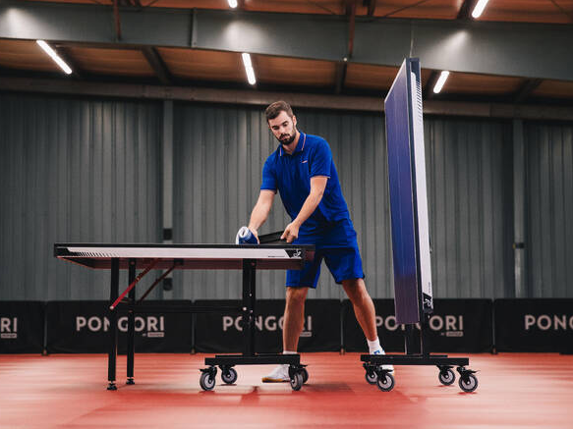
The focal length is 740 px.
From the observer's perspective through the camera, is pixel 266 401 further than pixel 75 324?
No

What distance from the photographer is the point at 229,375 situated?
4559 millimetres

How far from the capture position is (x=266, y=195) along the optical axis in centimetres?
503

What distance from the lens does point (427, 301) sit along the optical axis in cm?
439

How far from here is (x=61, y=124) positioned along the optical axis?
14210 millimetres

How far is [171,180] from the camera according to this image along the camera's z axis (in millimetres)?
14116

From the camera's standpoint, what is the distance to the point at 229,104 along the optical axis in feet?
47.8

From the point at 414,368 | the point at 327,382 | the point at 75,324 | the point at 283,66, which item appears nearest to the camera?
the point at 327,382

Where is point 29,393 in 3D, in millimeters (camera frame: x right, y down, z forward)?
(-1508, 1052, 4296)

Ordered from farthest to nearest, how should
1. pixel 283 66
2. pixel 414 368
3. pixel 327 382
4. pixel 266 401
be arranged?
pixel 283 66 > pixel 414 368 > pixel 327 382 > pixel 266 401

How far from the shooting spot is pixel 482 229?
1482cm

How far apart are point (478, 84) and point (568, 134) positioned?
2.40 metres

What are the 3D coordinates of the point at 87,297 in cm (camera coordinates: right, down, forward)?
(-377, 159, 1391)

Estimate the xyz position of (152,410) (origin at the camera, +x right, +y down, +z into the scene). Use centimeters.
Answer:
(-61, 90, 338)

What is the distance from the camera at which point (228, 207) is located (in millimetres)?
14486

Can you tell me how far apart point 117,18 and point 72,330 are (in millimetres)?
4745

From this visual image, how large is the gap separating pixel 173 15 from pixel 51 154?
430 cm

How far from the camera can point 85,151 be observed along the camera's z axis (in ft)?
46.6

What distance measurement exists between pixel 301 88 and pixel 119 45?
4321mm

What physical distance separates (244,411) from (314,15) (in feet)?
30.2

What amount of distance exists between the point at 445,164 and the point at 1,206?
8.73 meters

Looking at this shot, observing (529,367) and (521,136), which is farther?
(521,136)

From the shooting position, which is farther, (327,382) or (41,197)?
(41,197)
